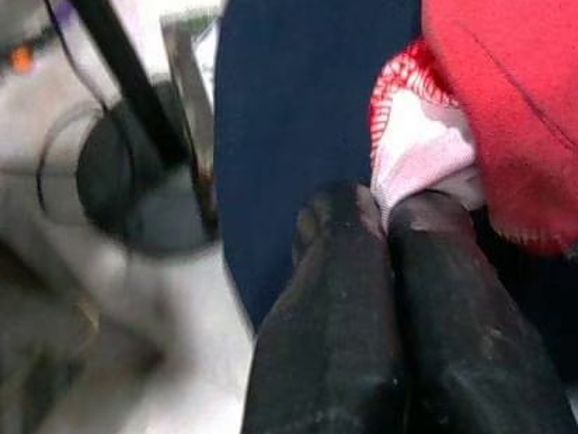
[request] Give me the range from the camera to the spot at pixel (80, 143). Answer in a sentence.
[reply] It's about 87.5 cm away.
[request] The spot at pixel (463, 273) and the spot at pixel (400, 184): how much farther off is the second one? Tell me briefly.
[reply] 2.6 cm behind.
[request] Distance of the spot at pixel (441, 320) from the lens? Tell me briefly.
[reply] Approximately 6.1 cm.
